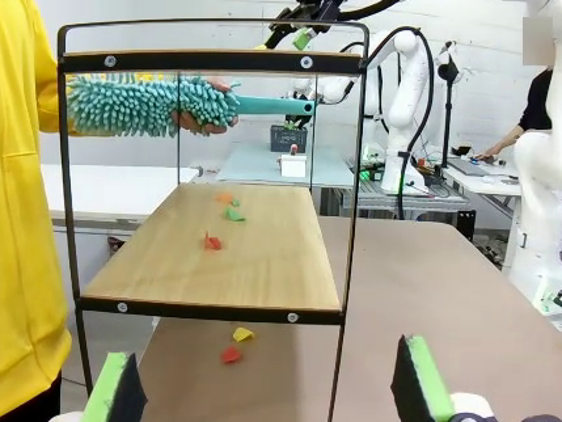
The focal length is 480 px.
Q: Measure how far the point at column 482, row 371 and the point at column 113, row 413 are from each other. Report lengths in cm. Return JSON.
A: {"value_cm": 54.3}
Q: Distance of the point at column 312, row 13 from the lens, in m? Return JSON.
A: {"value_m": 0.807}
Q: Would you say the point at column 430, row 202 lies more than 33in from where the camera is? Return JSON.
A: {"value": true}
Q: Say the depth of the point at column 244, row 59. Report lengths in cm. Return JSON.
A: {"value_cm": 29.3}
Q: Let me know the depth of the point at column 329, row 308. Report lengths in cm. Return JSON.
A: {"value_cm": 34.2}
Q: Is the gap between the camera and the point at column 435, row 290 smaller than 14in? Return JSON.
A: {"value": false}
